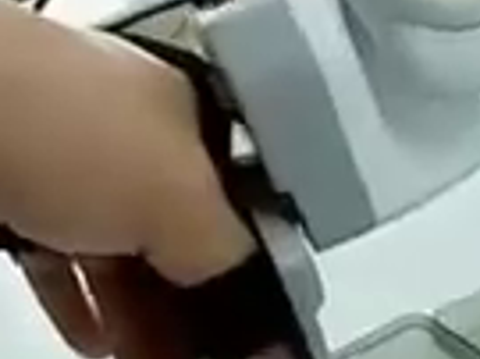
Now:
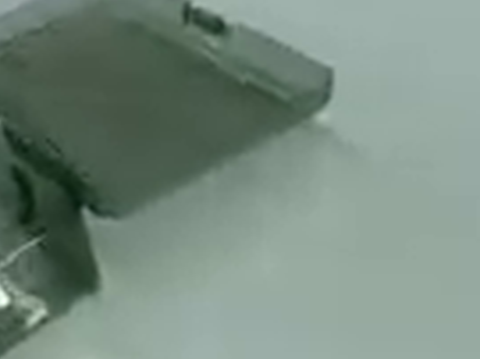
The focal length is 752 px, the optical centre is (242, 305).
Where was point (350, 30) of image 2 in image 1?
out of view
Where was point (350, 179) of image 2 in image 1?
out of view
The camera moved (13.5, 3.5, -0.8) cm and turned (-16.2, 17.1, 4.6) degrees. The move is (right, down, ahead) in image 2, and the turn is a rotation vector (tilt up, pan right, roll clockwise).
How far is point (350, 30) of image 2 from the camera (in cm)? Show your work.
Match in image 1: out of view, so can't triangulate
Estimated depth ≈ 36.9 cm
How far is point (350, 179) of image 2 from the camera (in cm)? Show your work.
Match in image 1: out of view, so can't triangulate
Estimated depth ≈ 29.8 cm
